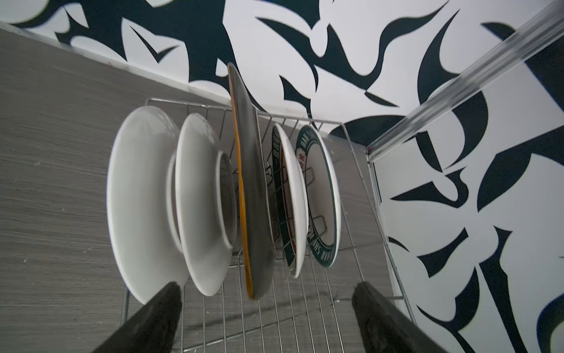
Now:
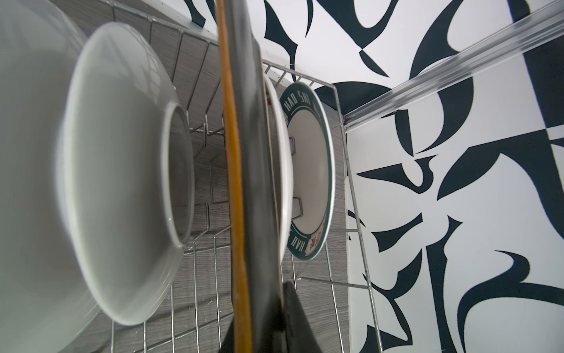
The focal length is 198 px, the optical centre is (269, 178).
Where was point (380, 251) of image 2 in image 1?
[430, 276]
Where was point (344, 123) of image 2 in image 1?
[368, 153]
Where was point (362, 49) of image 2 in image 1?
[366, 91]
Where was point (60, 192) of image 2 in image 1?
[167, 200]
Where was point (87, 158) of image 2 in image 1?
[183, 177]
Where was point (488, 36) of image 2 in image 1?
[483, 56]
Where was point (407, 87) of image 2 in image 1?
[421, 111]
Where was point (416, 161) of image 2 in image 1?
[446, 176]
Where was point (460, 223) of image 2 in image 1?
[510, 232]
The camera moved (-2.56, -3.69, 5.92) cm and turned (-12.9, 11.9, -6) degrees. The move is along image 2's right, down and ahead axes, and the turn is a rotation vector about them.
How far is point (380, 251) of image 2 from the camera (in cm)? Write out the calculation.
Match in image 1: (430, 276)
Lens distortion: small, but non-square pixels can throw off triangulation
Depth ≈ 44.1 cm
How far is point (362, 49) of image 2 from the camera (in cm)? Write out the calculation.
Match in image 1: (366, 91)
Lens distortion: small, but non-square pixels can throw off triangulation
Depth ≈ 37.9 cm
